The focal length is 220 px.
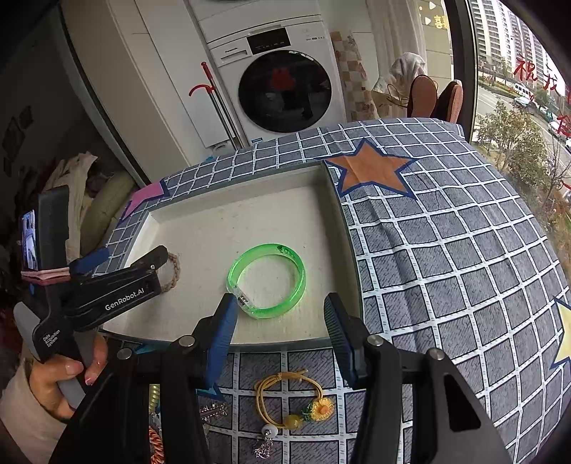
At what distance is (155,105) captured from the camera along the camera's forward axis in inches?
27.75

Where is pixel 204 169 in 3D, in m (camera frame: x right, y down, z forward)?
(-0.154, -0.153, 0.414)

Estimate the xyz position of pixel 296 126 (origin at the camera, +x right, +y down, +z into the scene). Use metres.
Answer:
(0.094, -0.665, 1.119)

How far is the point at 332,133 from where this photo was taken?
364mm

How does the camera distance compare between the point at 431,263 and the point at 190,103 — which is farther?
the point at 190,103

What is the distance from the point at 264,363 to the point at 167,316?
0.13m

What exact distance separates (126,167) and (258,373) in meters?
1.24

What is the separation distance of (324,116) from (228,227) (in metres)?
1.11

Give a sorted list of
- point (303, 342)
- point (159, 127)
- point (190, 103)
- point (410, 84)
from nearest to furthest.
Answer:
point (303, 342) → point (410, 84) → point (159, 127) → point (190, 103)

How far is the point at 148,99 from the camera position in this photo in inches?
26.48

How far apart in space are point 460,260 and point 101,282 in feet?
1.06

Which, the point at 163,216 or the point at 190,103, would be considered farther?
the point at 190,103

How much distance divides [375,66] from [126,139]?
1419 millimetres

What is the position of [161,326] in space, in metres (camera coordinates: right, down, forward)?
(-0.134, 0.093, 0.211)

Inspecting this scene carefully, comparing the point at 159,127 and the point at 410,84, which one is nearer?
the point at 410,84

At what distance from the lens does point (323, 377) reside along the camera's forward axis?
14.6 centimetres

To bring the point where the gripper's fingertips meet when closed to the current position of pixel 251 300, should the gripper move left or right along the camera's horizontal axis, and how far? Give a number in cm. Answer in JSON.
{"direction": "left", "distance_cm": 2.8}

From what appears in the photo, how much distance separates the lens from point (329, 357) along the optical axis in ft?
0.51

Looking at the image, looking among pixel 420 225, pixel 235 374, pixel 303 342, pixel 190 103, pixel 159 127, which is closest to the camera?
pixel 303 342

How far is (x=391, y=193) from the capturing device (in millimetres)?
241

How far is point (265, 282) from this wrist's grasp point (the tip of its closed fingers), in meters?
0.08

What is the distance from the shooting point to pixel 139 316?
227 millimetres

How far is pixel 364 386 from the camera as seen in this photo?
64 millimetres

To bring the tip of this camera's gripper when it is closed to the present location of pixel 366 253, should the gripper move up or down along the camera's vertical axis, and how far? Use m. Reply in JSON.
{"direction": "up", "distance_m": 0.027}

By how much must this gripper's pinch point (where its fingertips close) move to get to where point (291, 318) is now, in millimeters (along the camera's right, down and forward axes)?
(9, 28, 54)

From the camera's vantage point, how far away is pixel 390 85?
2.058ft

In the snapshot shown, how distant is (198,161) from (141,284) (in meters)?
1.10
